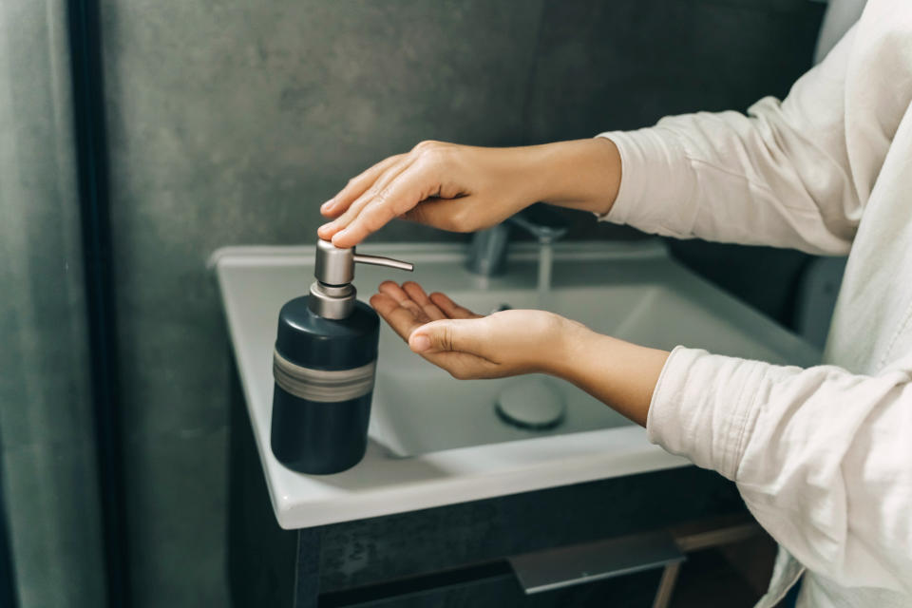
Prompt: Find the true width of the soap dispenser. (in mm) Number only.
Response: 68

Prompt: From this vantage point, how far off is the white shirt cuff seen at x=705, y=408? (in mm) Number only.
Response: 694

Prompt: How far is the white sink basin seen at x=465, y=417 located from the white shirt cuff seen at x=705, y=408? (in mm) Number only.
Response: 361

Prompt: The soap dispenser and the white sink basin: which of them is farther from the lens?
Response: white sink basin

Prompt: Let me know the length of the soap dispenser. (in mm) Number only.
Response: 152

